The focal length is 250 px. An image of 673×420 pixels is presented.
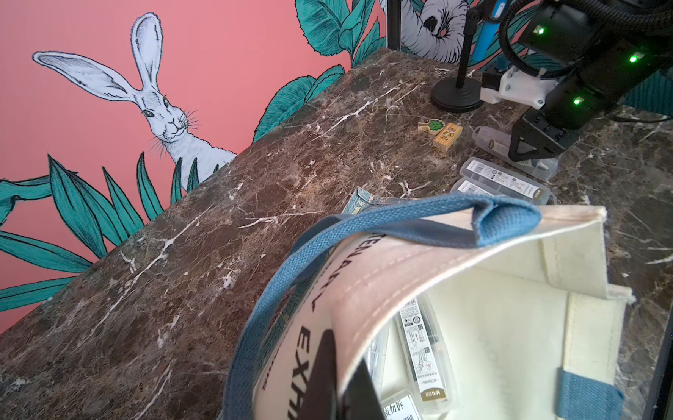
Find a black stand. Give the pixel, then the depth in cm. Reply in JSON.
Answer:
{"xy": [456, 91], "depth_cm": 57.3}

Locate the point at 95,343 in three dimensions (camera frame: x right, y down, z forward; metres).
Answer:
(-0.372, 0.193, 0.407)

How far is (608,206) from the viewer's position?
378 mm

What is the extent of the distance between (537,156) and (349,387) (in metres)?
0.403

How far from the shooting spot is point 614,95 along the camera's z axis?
0.253 m

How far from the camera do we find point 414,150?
0.508m

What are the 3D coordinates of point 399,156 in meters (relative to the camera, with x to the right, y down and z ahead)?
(0.127, -0.101, 0.507)

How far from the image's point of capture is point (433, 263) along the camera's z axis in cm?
8.8

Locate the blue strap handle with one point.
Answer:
(375, 226)

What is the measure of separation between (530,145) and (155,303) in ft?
2.025

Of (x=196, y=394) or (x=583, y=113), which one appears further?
(x=196, y=394)

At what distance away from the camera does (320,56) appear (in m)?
0.648

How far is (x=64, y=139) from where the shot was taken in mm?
391

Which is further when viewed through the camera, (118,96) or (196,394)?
(118,96)

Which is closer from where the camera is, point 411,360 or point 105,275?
point 411,360

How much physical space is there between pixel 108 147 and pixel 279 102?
345 millimetres

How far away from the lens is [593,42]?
9.30 inches

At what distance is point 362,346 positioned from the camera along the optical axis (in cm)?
7.6

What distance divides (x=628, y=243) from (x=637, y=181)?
0.396 ft
